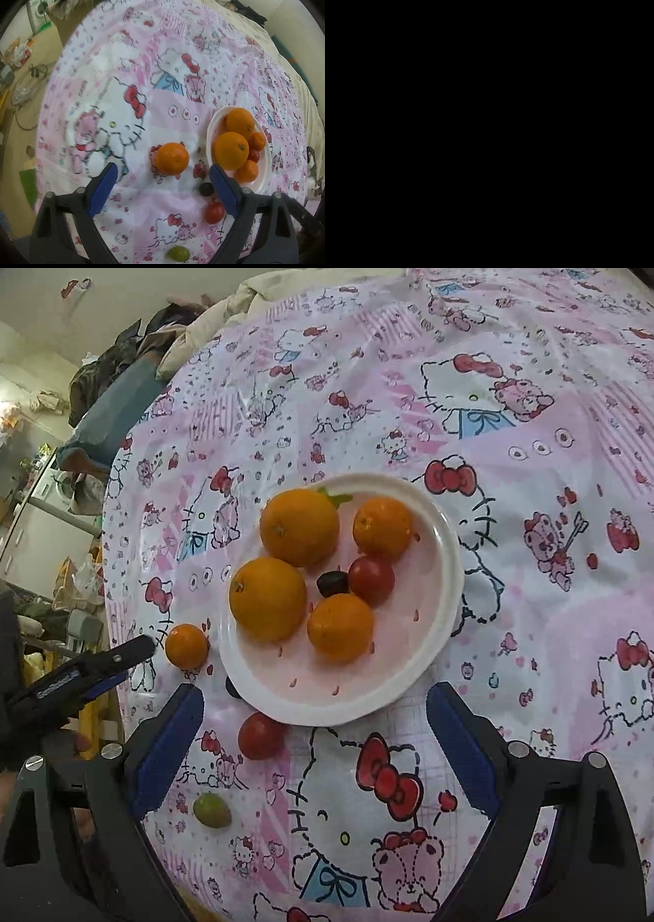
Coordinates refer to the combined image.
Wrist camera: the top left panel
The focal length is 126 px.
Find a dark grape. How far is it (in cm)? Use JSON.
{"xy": [206, 189], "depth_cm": 16.3}
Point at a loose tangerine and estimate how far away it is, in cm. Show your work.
Pixel: (172, 158)
Edge pixels: (159, 171), (184, 147)
Span in pixels = √((184 − 159)² + (171 − 147)²) = 35 px
Physical span ≈ 4.4 cm
Distance = focal length × physical span ÷ span in pixels = 126 × 4.4 ÷ 35 = 15.8 cm
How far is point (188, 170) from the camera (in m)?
0.176
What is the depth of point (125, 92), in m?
0.160
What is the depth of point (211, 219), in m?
0.145
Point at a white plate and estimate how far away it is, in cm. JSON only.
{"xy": [209, 130], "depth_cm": 18.8}
